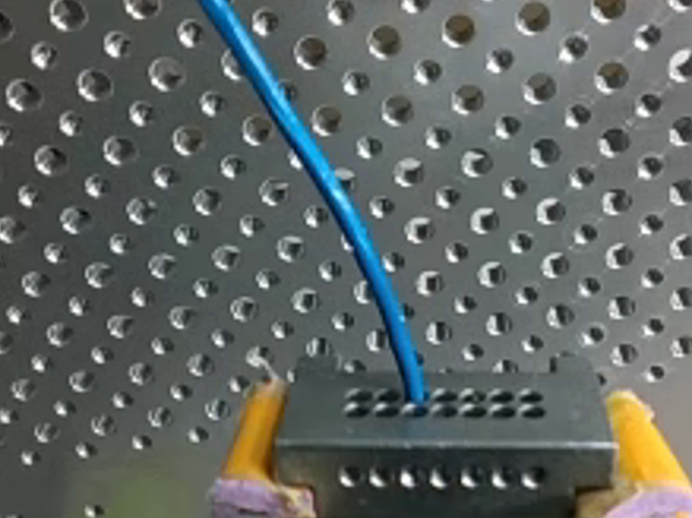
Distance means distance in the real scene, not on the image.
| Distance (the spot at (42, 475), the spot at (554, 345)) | 18.8 centimetres. |
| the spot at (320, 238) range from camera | 28.9 centimetres. |
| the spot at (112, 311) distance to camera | 31.1 centimetres. |
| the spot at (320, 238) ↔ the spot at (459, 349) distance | 6.1 centimetres. |
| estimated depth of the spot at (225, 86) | 26.4 centimetres. |
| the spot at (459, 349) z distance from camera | 30.9 centimetres. |
